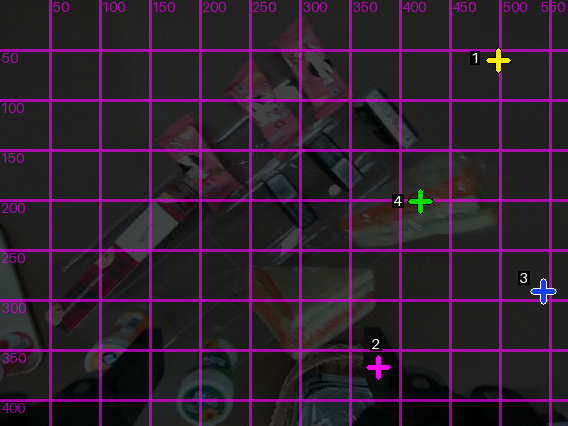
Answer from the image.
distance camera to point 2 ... 11 cm.
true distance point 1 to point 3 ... 39 cm.
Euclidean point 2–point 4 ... 23 cm.
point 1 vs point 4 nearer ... Point 4.
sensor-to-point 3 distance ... 58 cm.
